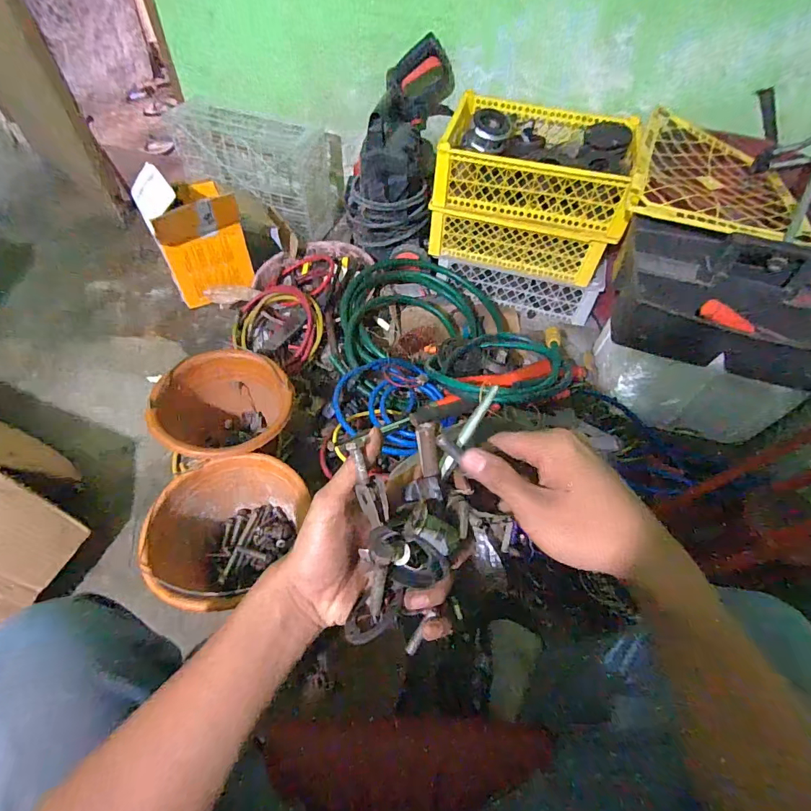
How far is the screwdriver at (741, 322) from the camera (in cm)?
69.0
